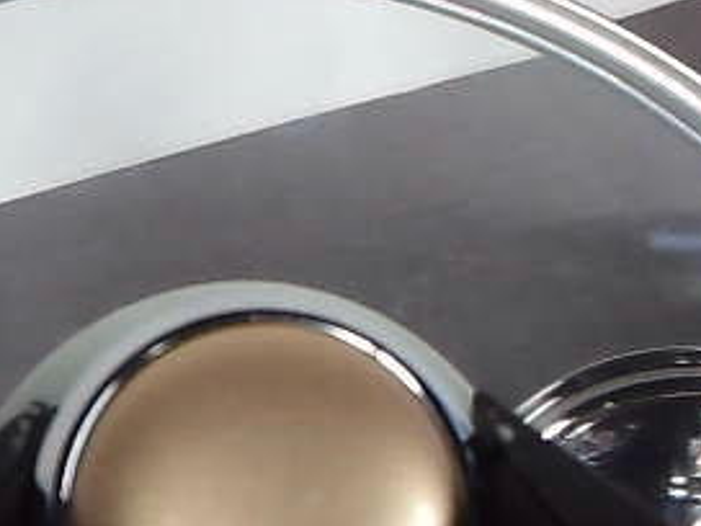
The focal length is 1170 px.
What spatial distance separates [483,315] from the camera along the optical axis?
0.676m

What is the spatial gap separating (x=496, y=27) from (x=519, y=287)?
482 mm

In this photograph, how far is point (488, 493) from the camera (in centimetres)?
11.7

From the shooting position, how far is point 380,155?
738 millimetres

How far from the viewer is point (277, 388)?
0.112 m

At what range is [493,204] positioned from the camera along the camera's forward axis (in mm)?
699

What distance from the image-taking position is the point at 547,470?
0.368ft

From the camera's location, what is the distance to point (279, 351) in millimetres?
114

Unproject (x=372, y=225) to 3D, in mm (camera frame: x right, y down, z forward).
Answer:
(13, -23, 724)

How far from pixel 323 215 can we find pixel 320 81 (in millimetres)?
91

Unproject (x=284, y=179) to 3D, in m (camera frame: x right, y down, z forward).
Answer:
(-0.042, -0.054, 0.745)

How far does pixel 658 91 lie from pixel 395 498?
107 mm

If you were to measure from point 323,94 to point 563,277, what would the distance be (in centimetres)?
20.8

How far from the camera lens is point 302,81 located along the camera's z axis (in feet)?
2.483

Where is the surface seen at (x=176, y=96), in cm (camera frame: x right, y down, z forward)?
(-11.4, -10.9, 75.6)

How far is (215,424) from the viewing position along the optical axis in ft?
0.359
